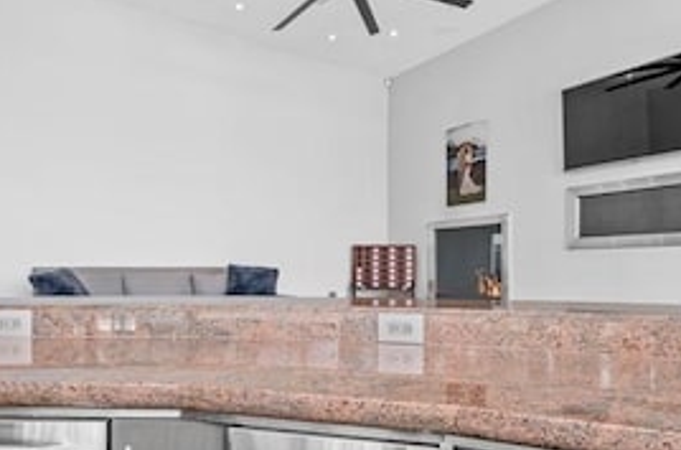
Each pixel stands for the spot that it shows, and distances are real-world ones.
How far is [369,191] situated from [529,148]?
1884 millimetres

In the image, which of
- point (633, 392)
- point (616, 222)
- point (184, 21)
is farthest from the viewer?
point (184, 21)

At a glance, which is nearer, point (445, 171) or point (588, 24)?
point (588, 24)

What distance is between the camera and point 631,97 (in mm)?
4531

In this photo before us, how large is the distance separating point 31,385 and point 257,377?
1.14 ft

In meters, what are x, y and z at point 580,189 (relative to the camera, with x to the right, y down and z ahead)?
(1.64, -0.23, 4.91)

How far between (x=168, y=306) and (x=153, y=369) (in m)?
0.48

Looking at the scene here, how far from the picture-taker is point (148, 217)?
5.73 m

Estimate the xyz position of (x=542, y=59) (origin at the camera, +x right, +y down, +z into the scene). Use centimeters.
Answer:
(147, -120, 530)

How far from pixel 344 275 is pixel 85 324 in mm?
5035

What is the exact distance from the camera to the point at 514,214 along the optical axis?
214 inches

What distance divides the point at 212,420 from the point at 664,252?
12.9ft

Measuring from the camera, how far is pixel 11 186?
17.3 feet

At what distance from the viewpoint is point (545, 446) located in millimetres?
827

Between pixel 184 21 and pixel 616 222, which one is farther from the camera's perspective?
pixel 184 21

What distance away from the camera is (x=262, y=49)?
634 cm

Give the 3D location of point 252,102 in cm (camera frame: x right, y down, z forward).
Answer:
(-81, -108, 626)

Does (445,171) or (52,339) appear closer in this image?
(52,339)

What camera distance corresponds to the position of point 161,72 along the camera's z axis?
5889mm

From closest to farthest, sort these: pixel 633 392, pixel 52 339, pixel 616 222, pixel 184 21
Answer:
pixel 633 392, pixel 52 339, pixel 616 222, pixel 184 21

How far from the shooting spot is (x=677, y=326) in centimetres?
132

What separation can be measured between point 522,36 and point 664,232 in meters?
1.96

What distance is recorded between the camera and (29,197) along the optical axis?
531 centimetres
